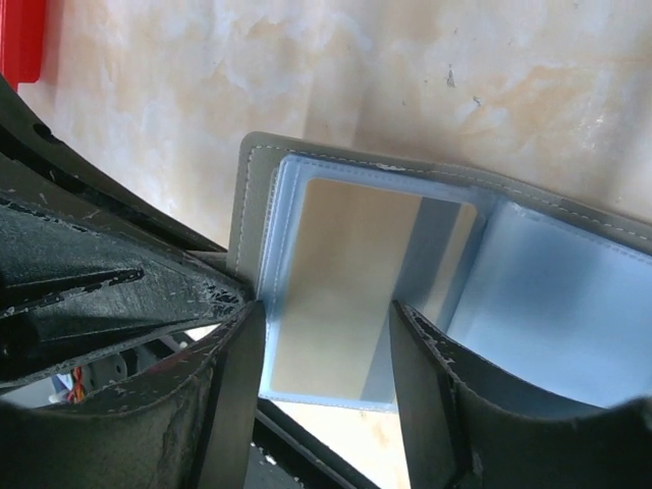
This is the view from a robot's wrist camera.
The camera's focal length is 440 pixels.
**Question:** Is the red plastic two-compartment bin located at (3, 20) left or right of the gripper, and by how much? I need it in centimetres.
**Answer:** 19.4 cm to the left

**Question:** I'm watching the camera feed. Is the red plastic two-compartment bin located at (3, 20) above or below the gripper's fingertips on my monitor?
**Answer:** above

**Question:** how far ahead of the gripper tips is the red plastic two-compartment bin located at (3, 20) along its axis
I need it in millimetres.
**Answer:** 189 mm

